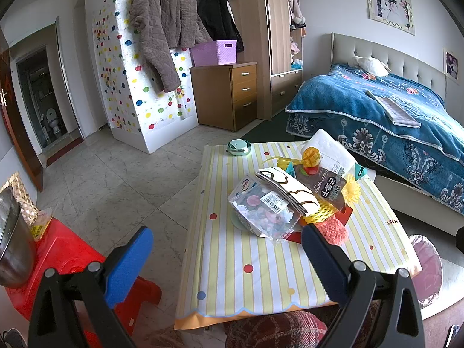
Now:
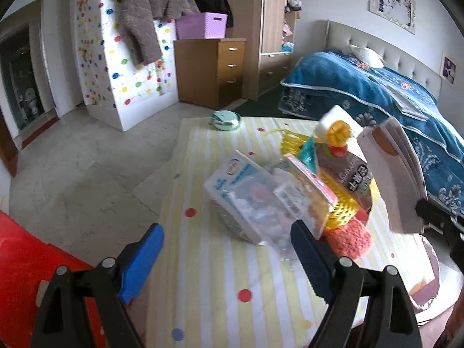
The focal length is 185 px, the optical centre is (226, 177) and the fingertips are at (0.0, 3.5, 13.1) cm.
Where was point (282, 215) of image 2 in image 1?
[268, 212]
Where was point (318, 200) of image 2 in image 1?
[293, 202]
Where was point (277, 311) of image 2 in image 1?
[270, 281]
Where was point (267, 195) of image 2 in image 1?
[257, 201]
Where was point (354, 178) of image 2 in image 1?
[326, 188]
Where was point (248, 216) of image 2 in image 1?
[246, 215]
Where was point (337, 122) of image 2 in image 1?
[309, 149]
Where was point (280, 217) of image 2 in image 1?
[266, 213]
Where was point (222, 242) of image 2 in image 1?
[234, 235]
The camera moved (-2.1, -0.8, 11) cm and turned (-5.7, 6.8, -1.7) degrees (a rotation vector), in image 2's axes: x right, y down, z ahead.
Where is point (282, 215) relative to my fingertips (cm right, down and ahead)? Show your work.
Same point in image 1: (268, 212)
Lens distortion: small
Corrected for the turn = (268, 212) rotated by (5.7, -6.8, 1.7) degrees = (244, 194)
Disparity in x = 244 − 282 = -38 px
Pixels from centre = 244 − 226 = 18 px
Depth = (focal length × move right − pixels from centre × move ahead) ÷ disparity = (185 × (-2.1) − 18 × 11) ÷ (-38) = (-388.5 − 198) ÷ (-38) = -586.5 ÷ (-38) = 15.4 cm
Right of the camera ≈ 4.8 cm
Down from the camera ≈ 3.3 cm
From the fingertips = (right, down, depth) − fingertips = (4.8, 3.3, 15.4) − (0.0, 3.5, 13.1) = (4.8, -0.2, 2.3) cm
Between the fingers? no
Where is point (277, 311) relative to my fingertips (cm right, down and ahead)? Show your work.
Same point in image 1: (270, 281)
Lens distortion: too large to triangulate
Depth ≈ 14.7 cm
Right of the camera ≈ 5.2 cm
Down from the camera ≈ 13.7 cm
From the fingertips = (right, down, depth) − fingertips = (5.2, 13.7, 14.7) − (0.0, 3.5, 13.1) = (5.2, 10.2, 1.6) cm
Between the fingers? no
